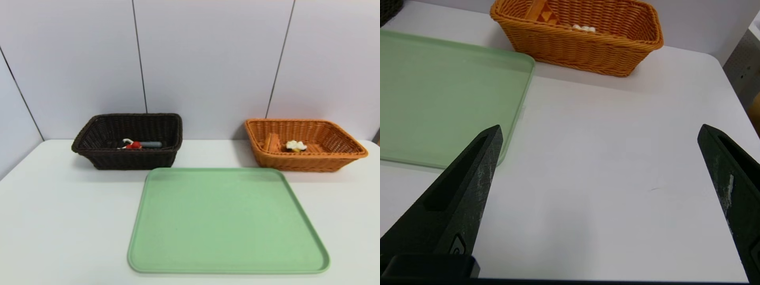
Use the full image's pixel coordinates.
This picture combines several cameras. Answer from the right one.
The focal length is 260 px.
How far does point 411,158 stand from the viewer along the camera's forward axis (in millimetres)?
316

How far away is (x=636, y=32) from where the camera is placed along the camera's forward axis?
53.1 cm

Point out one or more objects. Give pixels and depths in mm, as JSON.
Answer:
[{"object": "orange-tan basket", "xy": [583, 51], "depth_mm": 441}]

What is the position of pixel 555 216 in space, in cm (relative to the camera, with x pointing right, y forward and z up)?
(-1.6, 29.1, -8.4)

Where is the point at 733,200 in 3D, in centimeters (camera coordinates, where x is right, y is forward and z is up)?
(5.8, 8.8, -2.1)

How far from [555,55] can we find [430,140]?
0.829 feet

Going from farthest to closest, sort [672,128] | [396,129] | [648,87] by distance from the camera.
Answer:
[648,87]
[672,128]
[396,129]

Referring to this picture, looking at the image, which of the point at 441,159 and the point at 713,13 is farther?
the point at 713,13

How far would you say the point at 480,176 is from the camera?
9.5cm

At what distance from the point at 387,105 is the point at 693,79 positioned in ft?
1.754

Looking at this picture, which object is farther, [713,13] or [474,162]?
[713,13]

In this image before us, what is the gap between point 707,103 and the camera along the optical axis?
467 millimetres

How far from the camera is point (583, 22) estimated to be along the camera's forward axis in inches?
21.66

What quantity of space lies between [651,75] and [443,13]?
0.463 m

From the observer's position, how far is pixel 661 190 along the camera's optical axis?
1.083 feet

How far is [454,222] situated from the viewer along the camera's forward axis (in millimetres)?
73

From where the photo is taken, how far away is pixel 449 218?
70 millimetres

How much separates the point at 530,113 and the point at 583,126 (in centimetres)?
8.3
